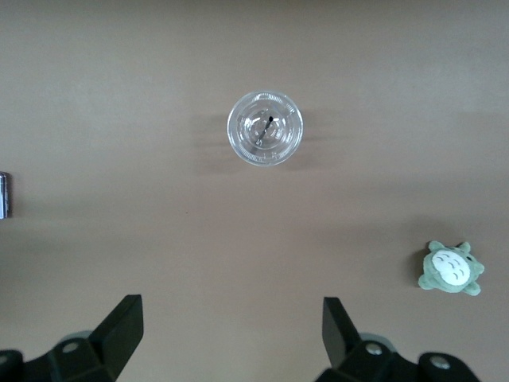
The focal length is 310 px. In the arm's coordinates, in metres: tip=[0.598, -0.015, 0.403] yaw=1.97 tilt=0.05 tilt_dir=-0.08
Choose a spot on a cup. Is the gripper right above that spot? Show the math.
Cup: pixel (266, 129)
Going straight down, the gripper lands at: (253, 189)
Gap right in the picture ≈ 0.021 m
Gap up in the picture ≈ 0.102 m
Picture right, in the arm's axes = (cos(yaw), sin(yaw)) = (cos(1.97), sin(1.97)) = (-0.389, 0.921)
Picture up, in the arm's axes = (-sin(yaw), cos(yaw)) = (-0.921, -0.389)
Move = gap right * picture right + gap up * picture up = 0.021 * (-0.389, 0.921) + 0.102 * (-0.921, -0.389) = (-0.102, -0.020) m
Target = tip + move = (0.598, -0.015) + (-0.102, -0.020) = (0.496, -0.035) m
Length of the move = sqrt((-0.102)^2 + (-0.020)^2) = 0.104 m
Lined up (within 0.02 m)? 0.104 >= 0.02, so no
